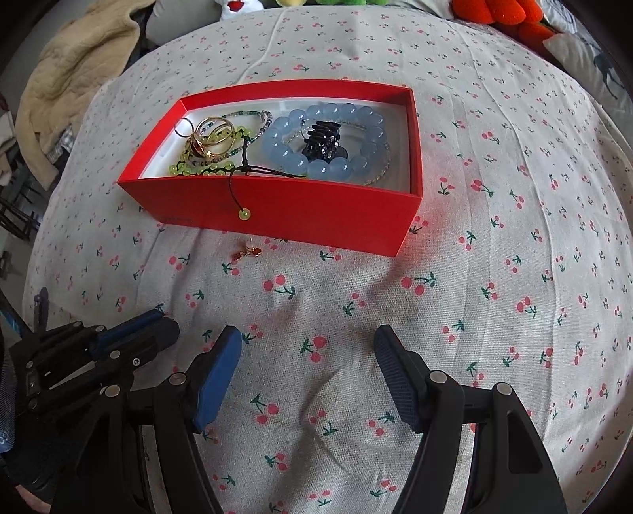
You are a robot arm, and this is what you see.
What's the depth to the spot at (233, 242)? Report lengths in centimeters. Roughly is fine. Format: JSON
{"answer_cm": 15}

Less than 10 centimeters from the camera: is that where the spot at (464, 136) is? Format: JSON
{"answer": false}

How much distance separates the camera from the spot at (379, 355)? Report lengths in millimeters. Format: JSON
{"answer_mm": 109}

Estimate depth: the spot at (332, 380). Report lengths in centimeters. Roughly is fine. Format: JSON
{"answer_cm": 11}

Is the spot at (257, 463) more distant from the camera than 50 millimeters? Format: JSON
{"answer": true}

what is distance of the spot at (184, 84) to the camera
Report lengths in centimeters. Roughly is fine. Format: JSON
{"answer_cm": 25}

